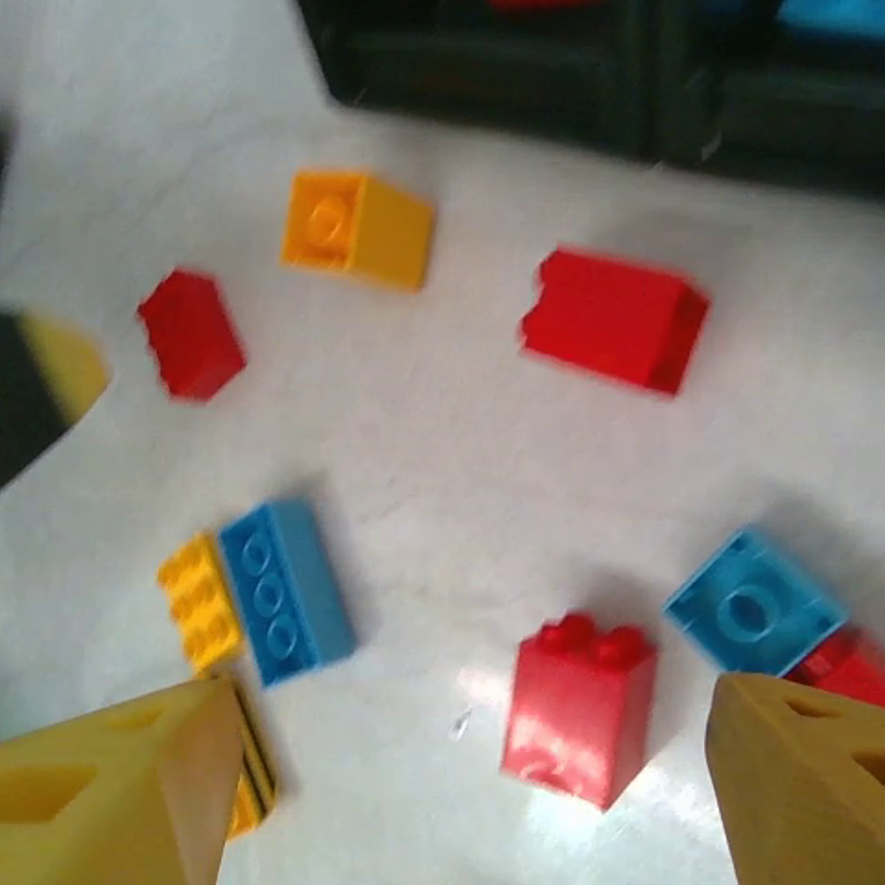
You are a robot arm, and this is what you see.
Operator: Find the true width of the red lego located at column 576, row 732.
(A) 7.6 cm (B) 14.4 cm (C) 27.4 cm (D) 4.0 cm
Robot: (D)
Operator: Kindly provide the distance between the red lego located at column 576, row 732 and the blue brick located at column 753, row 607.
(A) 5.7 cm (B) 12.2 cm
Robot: (A)
